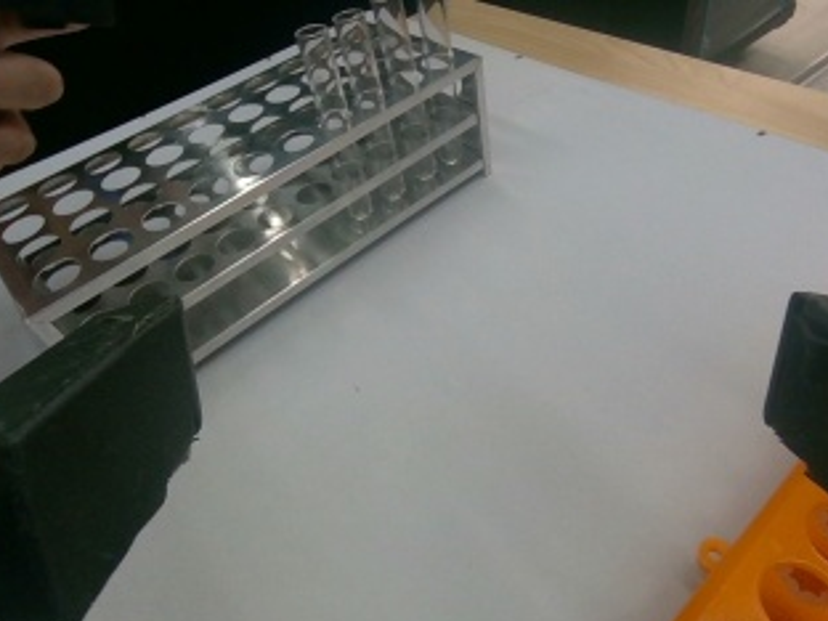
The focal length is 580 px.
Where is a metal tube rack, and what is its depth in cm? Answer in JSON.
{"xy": [216, 210], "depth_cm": 24.6}
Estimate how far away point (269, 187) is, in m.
0.26
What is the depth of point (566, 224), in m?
0.32
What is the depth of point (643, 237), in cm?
30.0
